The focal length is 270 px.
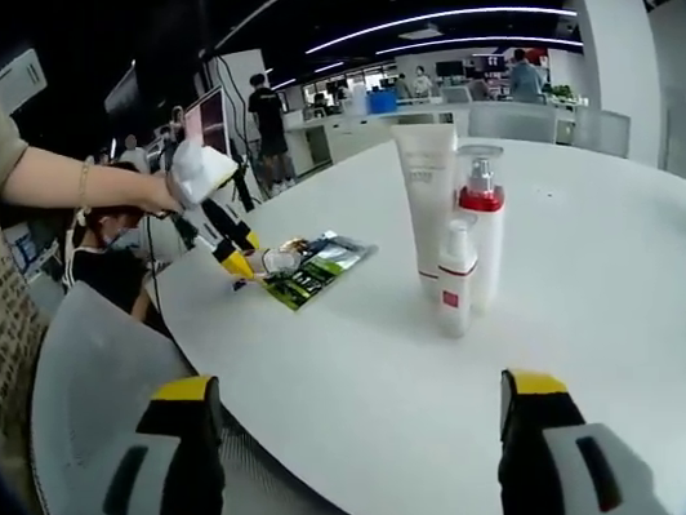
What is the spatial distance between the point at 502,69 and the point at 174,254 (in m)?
5.180

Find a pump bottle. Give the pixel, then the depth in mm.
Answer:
[481, 220], 201 mm

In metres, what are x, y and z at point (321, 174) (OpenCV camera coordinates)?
(-0.073, -0.273, 0.871)

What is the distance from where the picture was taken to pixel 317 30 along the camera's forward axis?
3.677 meters

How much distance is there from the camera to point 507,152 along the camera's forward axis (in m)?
0.695

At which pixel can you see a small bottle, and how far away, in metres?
(454, 278), 0.202 metres

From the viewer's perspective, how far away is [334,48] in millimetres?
4363

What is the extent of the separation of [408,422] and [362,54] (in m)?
6.207

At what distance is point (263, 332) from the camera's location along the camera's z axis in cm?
31.4

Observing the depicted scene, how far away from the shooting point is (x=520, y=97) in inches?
102.81

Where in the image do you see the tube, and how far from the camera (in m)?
(427, 194), 0.231 m

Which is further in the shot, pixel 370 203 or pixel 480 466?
pixel 370 203

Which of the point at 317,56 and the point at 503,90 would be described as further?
the point at 317,56

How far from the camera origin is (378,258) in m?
0.385

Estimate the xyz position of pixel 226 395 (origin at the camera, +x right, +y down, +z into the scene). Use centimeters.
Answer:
(-12.6, 14.6, 24.3)

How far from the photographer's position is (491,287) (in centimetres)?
23.7

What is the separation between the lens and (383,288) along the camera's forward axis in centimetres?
33.1

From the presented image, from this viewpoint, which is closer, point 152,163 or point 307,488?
point 307,488

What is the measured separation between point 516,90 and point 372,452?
4.166 meters

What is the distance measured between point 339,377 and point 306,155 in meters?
3.971
